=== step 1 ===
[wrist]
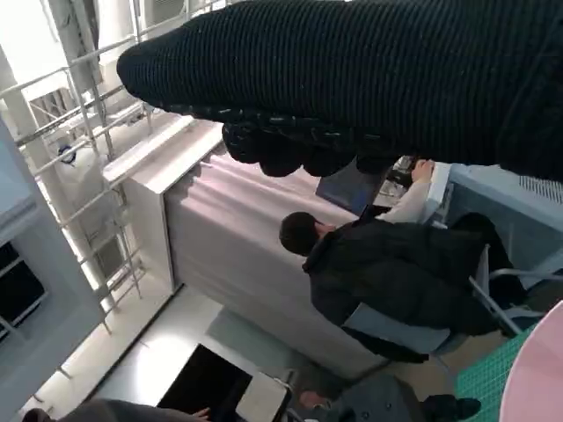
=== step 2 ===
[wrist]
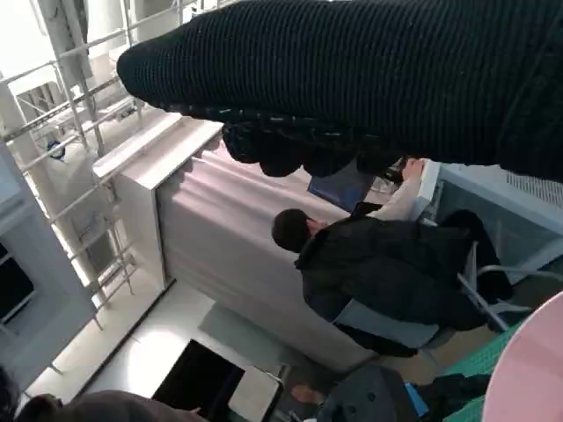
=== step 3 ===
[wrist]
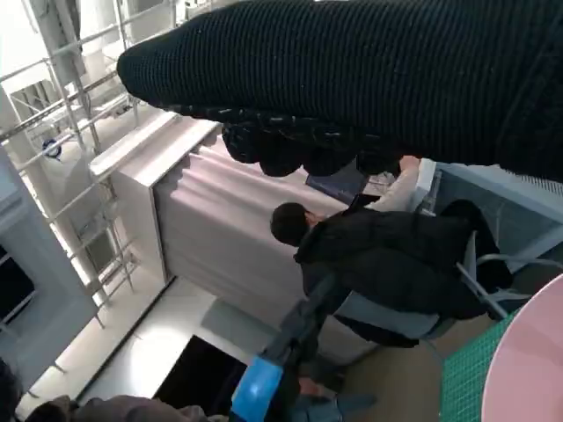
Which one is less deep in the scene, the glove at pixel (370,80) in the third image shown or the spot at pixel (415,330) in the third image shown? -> The closer one is the glove at pixel (370,80) in the third image shown.
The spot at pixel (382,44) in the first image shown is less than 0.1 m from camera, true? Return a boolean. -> True
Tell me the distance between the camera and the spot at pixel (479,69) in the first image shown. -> Close to 0.058 m.
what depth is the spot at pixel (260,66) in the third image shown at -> Roughly 0.071 m.
